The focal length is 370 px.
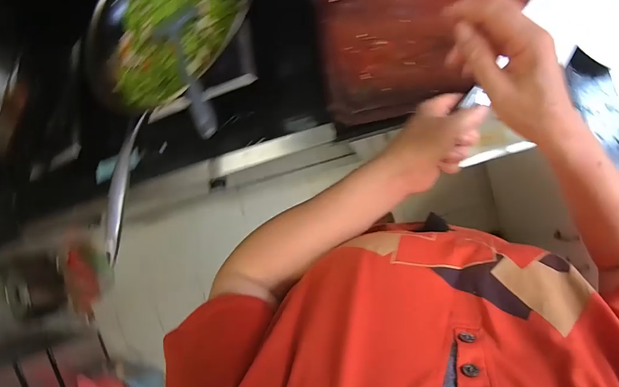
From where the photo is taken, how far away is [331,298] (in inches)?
11.15

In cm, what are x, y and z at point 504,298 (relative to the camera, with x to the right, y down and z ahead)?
(15.4, 9.1, 26.2)

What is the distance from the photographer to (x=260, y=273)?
1.209 ft

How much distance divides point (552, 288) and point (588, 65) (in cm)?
46.8

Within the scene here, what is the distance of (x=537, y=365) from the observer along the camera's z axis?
20.5 centimetres

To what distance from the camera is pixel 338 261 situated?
31.8 cm

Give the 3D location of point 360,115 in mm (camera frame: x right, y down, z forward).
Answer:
(77, -118, 543)

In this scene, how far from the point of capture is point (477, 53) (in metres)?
0.221

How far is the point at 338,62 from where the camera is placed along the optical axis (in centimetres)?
55.5

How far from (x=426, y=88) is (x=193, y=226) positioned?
1048mm

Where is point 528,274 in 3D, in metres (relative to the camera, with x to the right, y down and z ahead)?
(0.184, 0.077, 0.272)

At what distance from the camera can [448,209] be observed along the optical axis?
1191mm

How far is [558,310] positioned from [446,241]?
12.9 cm

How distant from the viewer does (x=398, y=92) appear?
20.54 inches

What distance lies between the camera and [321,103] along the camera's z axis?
56.4 centimetres
